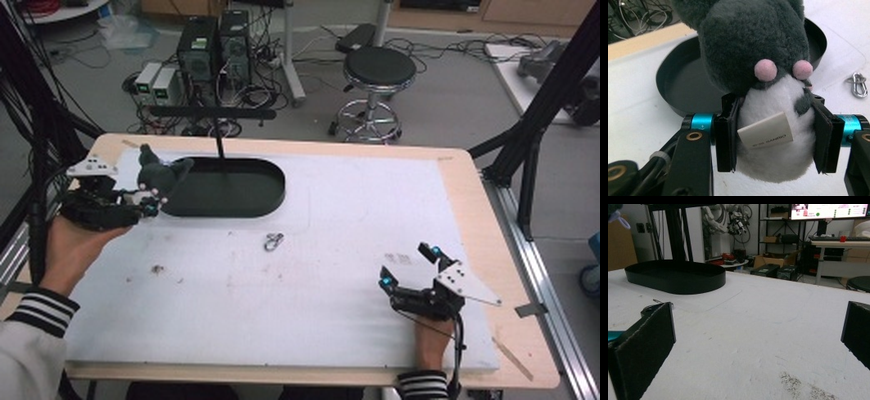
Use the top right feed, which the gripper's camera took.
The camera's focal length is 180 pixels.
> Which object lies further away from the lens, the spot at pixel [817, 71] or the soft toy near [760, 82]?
spot at pixel [817, 71]
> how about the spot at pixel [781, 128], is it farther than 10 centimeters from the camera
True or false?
false
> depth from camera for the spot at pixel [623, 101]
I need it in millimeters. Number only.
282
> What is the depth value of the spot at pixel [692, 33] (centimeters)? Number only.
37.7
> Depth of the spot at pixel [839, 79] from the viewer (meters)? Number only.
0.290
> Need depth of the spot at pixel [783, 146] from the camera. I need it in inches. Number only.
2.9
